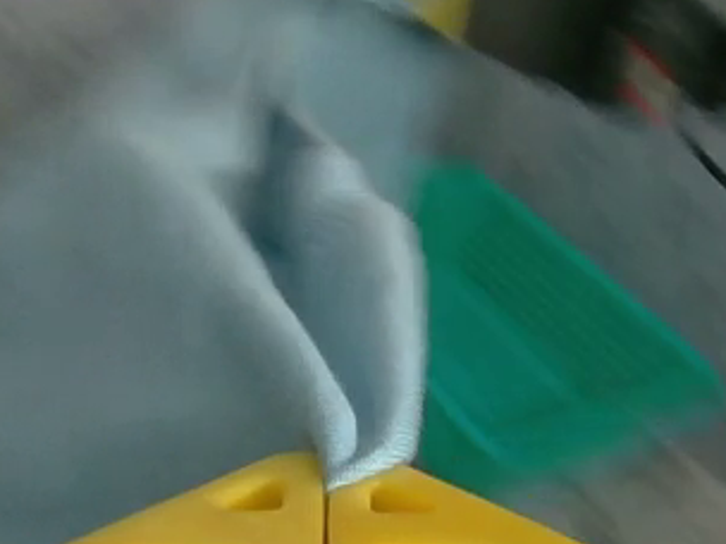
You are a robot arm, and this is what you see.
Prompt: Estimate the distance from the camera to the spot at pixel <96, 91>. Give it in mm. Digits only.
Response: 676

Prompt: Estimate the camera's range to the spot at pixel <469, 514>. Give it in mm. Digits only.
Response: 80

Prompt: In this picture, how far from the camera is the spot at pixel <560, 356>, in mm? Digits only.
Response: 903

Prompt: In terms of distance from the camera, by what margin does the spot at pixel <634, 206> exceed the spot at pixel <39, 63>, in mm? Digits only.
Response: 289

Prompt: Straight-line distance, the spot at pixel <96, 91> to the spot at pixel <624, 232>, in mm? Digits only.
Response: 529

Prompt: What's the depth to the spot at pixel <624, 232>, in mm? Digits only.
Response: 934

